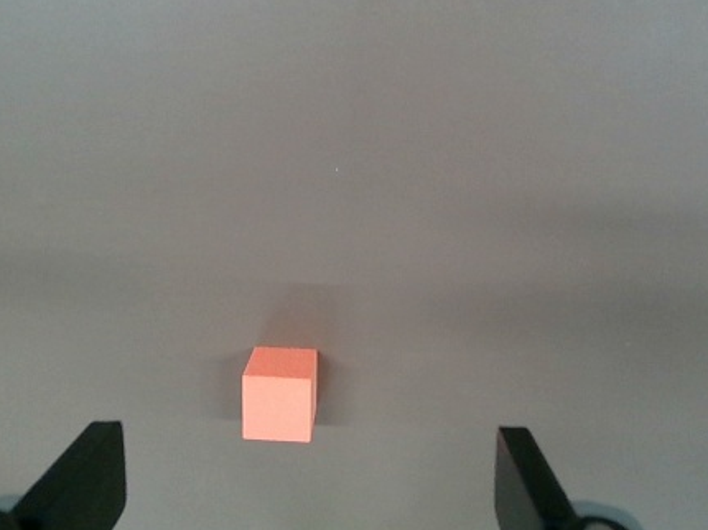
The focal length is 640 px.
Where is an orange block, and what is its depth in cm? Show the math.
Location: (279, 384)
Endpoints: (277, 439), (281, 347)
Size in pixels = √((281 - 277)² + (439 - 347)²) = 92 px
Actual size ≈ 8.2 cm
Depth = focal length · actual size / size in pixels = 640 · 8.2 / 92 = 57.0 cm
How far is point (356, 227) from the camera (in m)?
0.577
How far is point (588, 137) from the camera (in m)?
0.552
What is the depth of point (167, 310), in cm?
60.2
